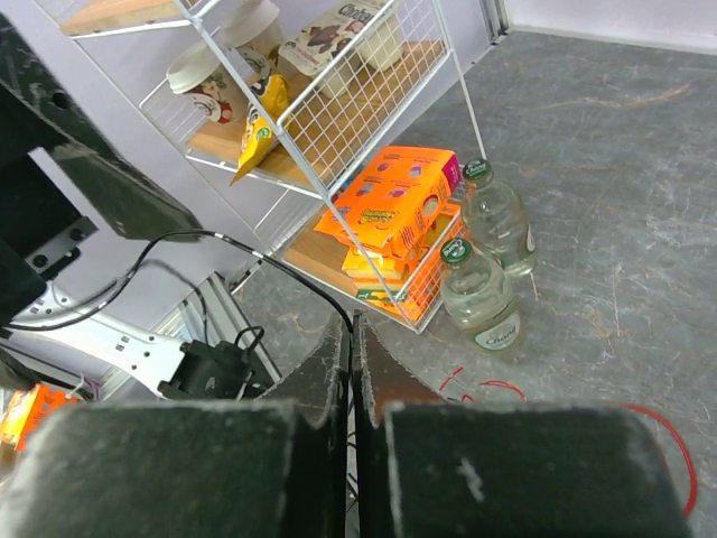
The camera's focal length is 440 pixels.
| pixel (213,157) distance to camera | 51.9 cm |
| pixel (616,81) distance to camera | 61.7 cm |
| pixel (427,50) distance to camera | 40.6 cm |
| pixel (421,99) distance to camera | 78.1 cm |
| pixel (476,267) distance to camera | 38.4 cm |
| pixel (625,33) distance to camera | 65.9 cm |
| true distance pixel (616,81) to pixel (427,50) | 37.6 cm |
